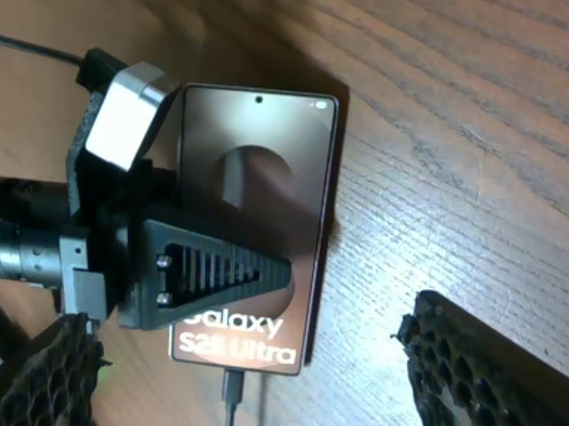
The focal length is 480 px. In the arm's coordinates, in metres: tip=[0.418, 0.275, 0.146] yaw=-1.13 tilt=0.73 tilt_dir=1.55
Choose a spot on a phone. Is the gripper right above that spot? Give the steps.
Phone: at (259, 132)
Going straight down, the gripper lands at: (450, 212)
Offset right in the image: about -0.086 m
Offset up in the image: about 0.033 m
Image right, in the arm's axes = (cos(yaw), sin(yaw)) = (cos(-1.13), sin(-1.13)) = (0.427, -0.904)
Image up, in the arm's axes = (-sin(yaw), cos(yaw)) = (0.904, 0.427)
Move = offset right * image right + offset up * image up = -0.086 * (0.427, -0.904) + 0.033 * (0.904, 0.427) = (-0.007, 0.092) m
Goal = tip + move = (0.418, 0.275) + (-0.007, 0.092) = (0.411, 0.367) m
Distance to move = sqrt((-0.007)^2 + 0.092^2) = 0.092 m
Lined up (within 0.02 m)? 0.092 >= 0.02, so no
